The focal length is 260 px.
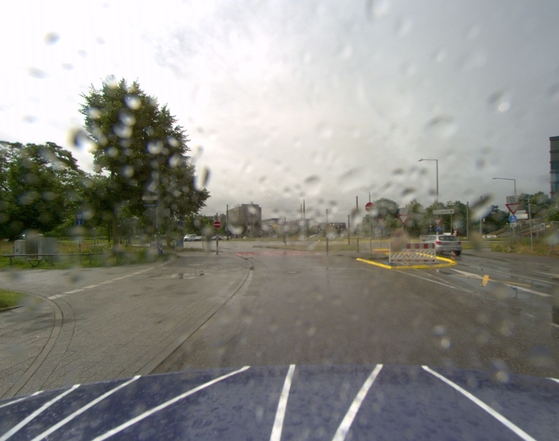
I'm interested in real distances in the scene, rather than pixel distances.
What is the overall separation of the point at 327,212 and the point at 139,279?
46.9ft

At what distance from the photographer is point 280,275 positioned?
1021 cm

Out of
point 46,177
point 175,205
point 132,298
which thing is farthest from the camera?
point 46,177

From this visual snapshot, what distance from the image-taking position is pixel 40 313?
18.5 feet

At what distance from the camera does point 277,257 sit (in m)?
18.1

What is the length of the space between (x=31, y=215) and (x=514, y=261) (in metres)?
39.9

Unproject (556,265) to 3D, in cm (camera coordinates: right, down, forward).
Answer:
(1317, 214, 1145)

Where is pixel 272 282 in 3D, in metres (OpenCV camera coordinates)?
(-0.22, 2.16, 8.89)

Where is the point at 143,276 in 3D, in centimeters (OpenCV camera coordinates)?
(-556, 231, 1082)

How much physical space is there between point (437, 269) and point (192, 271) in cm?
1092

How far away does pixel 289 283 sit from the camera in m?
8.61

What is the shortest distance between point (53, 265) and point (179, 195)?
14501 millimetres

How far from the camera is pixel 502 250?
1792 centimetres

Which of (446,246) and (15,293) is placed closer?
(15,293)

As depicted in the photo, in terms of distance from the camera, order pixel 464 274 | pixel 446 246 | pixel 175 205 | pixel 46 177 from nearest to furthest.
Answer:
pixel 464 274 → pixel 446 246 → pixel 175 205 → pixel 46 177

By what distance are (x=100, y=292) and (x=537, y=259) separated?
20.0 m

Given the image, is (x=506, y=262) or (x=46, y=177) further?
(x=46, y=177)

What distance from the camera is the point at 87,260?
15.8m

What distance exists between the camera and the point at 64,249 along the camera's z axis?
21074 millimetres

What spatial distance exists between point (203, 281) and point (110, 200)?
1131 centimetres

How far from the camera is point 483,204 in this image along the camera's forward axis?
4870 centimetres

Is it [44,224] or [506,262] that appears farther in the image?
[44,224]

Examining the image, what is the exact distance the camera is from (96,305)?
6276 millimetres
